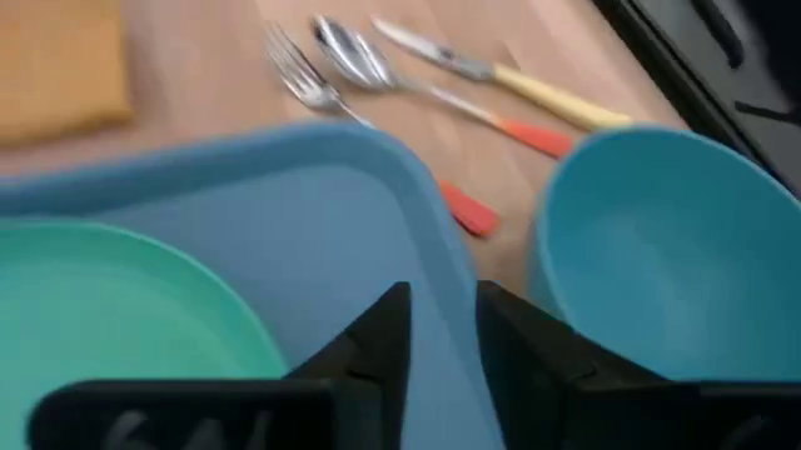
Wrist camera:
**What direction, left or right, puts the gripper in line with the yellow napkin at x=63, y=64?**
Left, no doubt.

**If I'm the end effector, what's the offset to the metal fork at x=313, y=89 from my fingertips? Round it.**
7 centimeters to the left, 5 centimeters up and 21 centimeters forward to get there.

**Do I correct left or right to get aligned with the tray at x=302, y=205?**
For the tray at x=302, y=205, it's left.

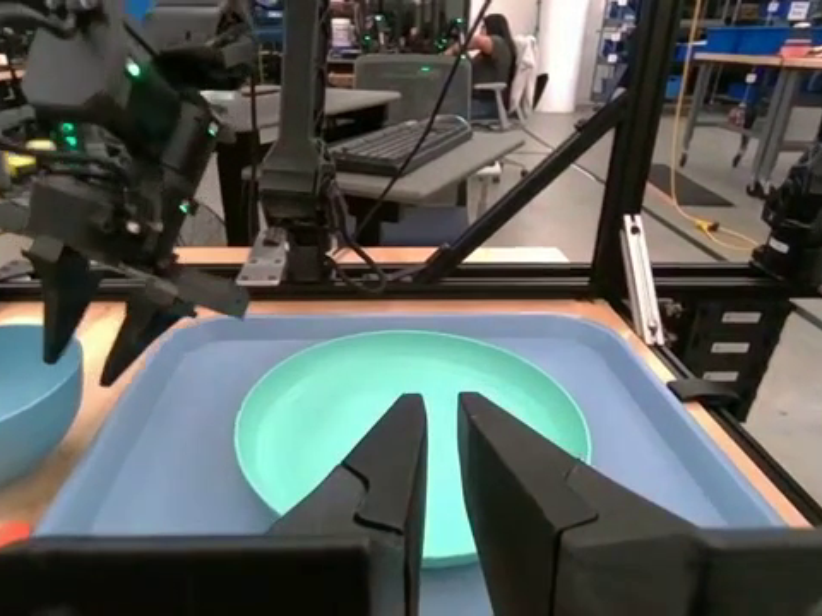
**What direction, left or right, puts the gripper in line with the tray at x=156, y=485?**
Left, no doubt.

